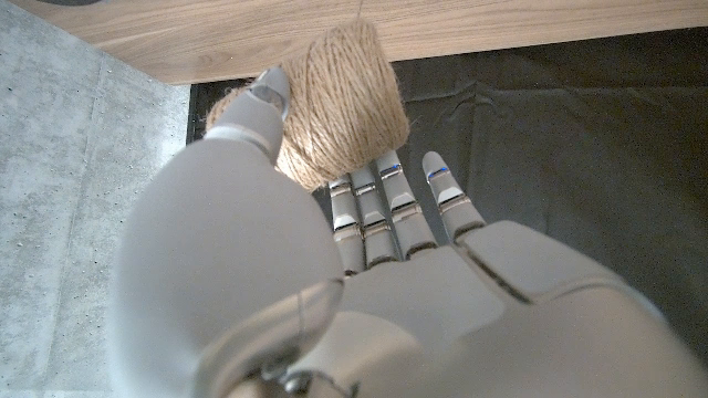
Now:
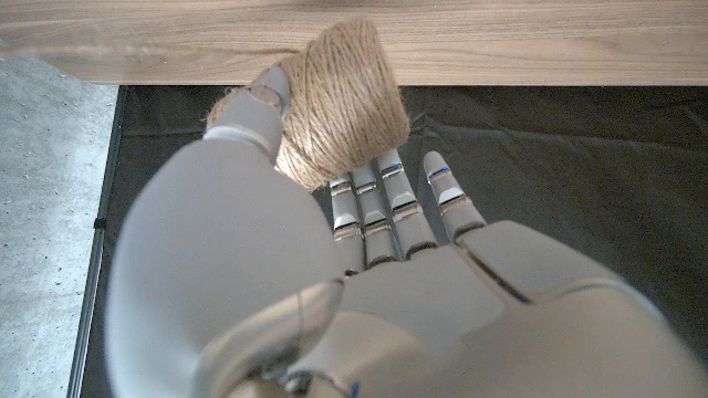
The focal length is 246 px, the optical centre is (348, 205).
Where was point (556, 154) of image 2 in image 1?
[628, 108]
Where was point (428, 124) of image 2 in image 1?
[480, 90]
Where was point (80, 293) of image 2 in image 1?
hidden
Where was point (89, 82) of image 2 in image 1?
[168, 84]
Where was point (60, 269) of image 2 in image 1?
hidden
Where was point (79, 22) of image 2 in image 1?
[167, 31]
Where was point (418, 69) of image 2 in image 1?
[470, 35]
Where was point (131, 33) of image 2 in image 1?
[206, 35]
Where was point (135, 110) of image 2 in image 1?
[204, 105]
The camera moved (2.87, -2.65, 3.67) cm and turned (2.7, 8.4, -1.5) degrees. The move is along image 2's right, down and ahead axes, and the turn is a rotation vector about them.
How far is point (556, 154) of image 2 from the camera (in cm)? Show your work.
Match in image 1: (628, 108)
Lens distortion: small, but non-square pixels can throw off triangulation
Estimated depth ≈ 36.6 cm
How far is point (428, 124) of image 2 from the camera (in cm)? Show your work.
Match in image 1: (480, 90)
Lens distortion: small, but non-square pixels can throw off triangulation
Estimated depth ≈ 41.2 cm
